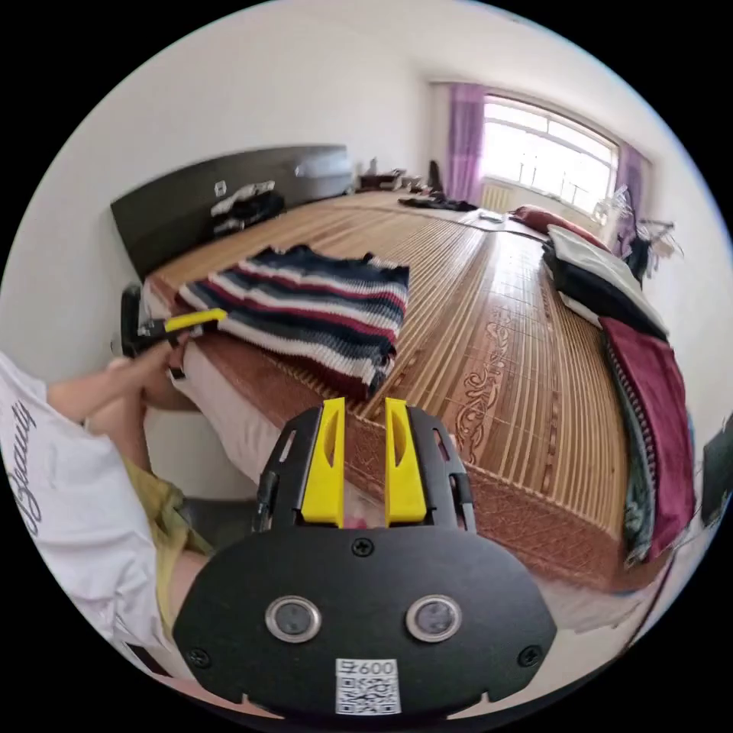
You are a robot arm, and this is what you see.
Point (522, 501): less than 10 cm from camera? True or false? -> false
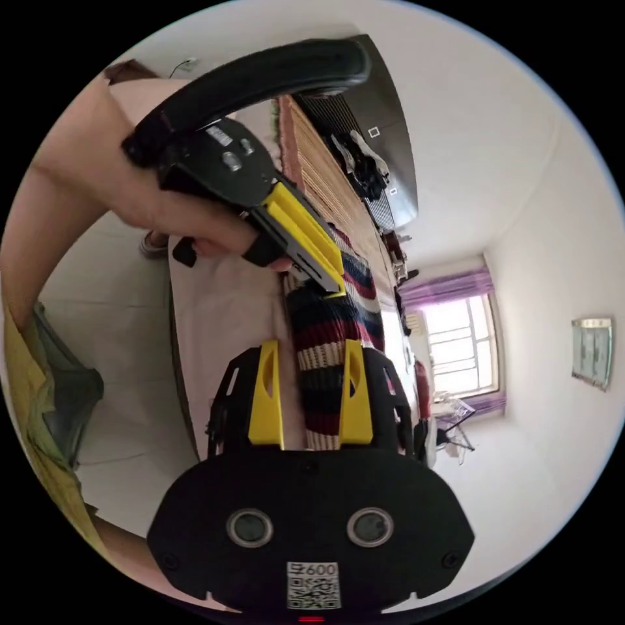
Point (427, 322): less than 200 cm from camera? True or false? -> false
